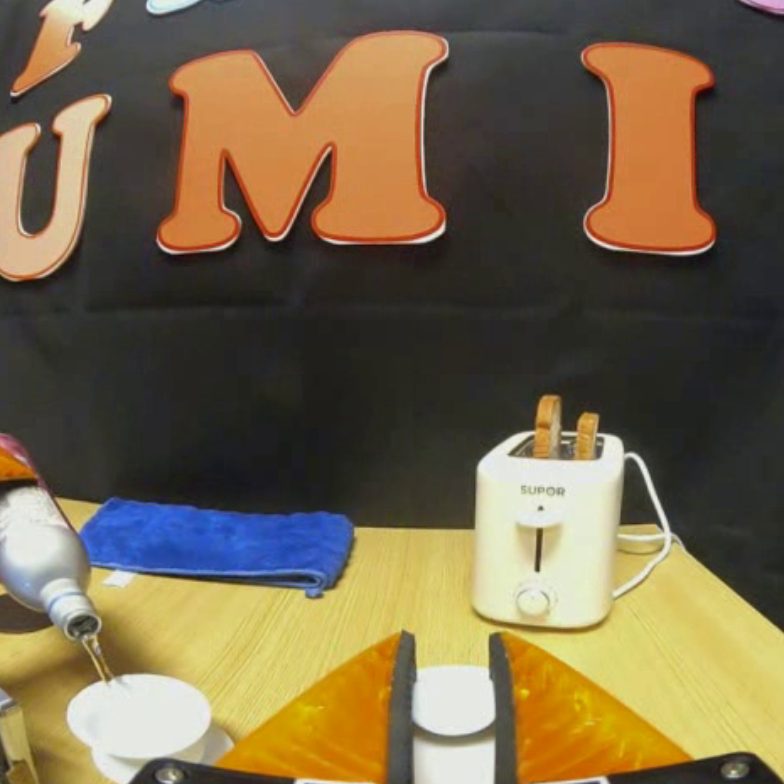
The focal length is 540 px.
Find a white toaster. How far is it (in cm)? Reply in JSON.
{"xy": [548, 499], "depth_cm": 41.0}
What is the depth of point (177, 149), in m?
0.591
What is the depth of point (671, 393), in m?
0.605
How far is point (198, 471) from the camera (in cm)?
68.5
